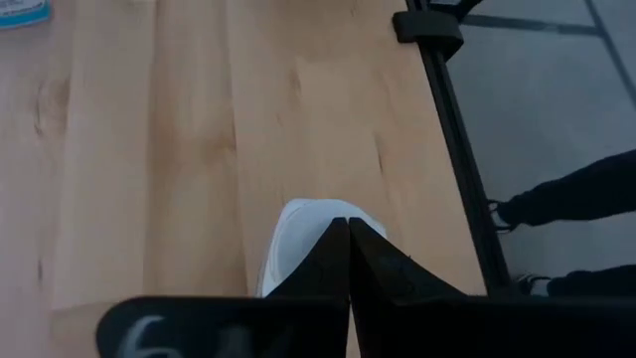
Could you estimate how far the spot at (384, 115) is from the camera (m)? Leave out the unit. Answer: 0.187
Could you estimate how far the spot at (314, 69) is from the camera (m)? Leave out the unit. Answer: 0.184
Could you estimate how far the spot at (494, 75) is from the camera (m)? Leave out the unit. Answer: 1.286
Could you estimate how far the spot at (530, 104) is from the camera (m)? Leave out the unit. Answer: 1.290
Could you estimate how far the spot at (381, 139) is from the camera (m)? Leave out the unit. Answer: 0.183
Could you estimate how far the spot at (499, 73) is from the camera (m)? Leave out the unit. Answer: 1.295
